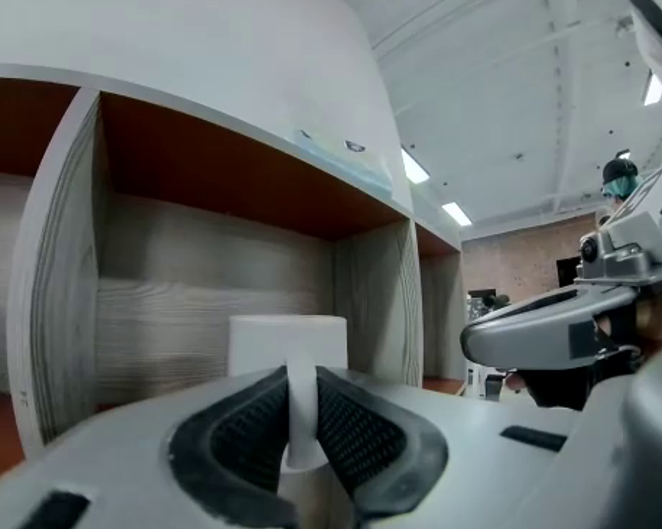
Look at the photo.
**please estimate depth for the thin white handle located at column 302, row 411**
Approx. 9.7 cm

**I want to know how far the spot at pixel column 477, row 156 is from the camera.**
Approx. 236.8 cm

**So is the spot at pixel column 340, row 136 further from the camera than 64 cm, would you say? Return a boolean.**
False

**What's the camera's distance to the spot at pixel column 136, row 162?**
Approx. 11.2 cm

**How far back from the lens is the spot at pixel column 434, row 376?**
Approx. 44.1 cm

